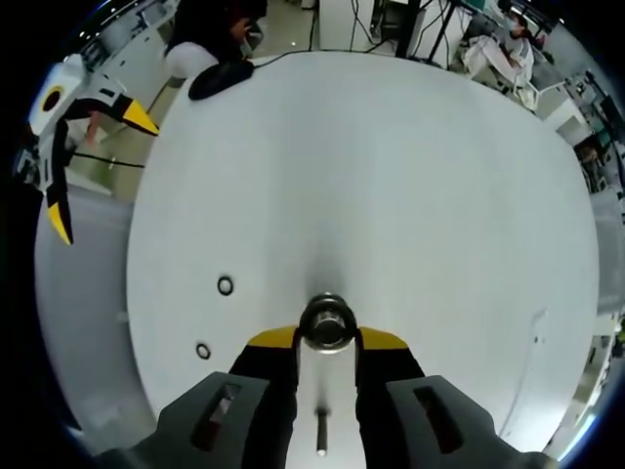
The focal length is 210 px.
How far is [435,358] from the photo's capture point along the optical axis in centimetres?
16.0

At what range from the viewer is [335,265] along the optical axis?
18.0cm

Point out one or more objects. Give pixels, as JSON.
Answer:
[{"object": "round metal ring", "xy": [328, 322]}]

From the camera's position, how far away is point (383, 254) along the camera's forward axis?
18.0cm

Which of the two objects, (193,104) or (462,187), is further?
(193,104)

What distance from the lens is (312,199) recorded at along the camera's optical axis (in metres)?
0.191

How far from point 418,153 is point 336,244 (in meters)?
0.138

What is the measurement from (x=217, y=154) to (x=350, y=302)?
0.211 m

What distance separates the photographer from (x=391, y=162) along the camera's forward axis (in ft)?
0.645

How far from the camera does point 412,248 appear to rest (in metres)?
0.181

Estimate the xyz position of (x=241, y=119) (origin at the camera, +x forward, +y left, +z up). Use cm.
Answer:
(21.2, 9.6, 14.7)

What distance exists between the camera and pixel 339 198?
7.49 inches

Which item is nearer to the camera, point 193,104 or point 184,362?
point 184,362

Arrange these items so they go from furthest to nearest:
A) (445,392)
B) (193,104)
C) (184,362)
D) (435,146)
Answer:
(193,104)
(435,146)
(184,362)
(445,392)

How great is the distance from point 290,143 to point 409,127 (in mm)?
142

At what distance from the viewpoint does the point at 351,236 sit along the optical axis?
0.184 meters

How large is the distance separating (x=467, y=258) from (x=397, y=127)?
165mm

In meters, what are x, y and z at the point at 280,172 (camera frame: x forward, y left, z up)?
(0.197, 0.039, 0.067)
